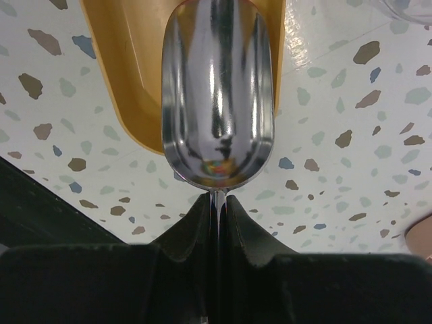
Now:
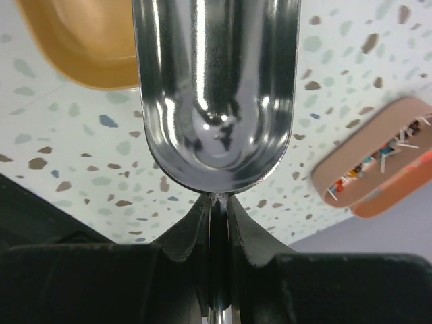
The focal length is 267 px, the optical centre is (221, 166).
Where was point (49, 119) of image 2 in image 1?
[129, 174]
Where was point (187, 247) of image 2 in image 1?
on the gripper
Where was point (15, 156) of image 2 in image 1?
[100, 204]
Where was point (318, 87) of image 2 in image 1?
[419, 141]
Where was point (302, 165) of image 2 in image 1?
[392, 222]
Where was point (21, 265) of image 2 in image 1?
on the gripper
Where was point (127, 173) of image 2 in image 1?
hidden
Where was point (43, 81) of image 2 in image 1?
[126, 143]
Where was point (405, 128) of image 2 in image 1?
out of view
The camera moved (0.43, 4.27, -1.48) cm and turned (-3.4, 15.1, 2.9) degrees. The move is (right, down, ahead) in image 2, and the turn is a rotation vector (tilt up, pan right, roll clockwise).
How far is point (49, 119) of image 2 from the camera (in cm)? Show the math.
Match in image 1: (129, 174)
Lens distortion: small
With the camera's turn undone = (129, 174) rotated by (3.4, -15.1, -2.9) degrees = (40, 165)
Parallax in y = 165 - 119 = 46 px
Pixels from centre = 165 - 166 = -1 px
Depth = (focal length * move down - pixels from centre * move ahead) / parallax = (267 * 4.27 - (-1) * (-1.48)) / 46 = (1140.09 - 1.48) / 46 = 1138.61 / 46 = 24.8 cm
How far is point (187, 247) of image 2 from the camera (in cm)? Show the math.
Match in image 1: it moves with the camera, so can't triangulate
Estimated depth: about 7.4 cm
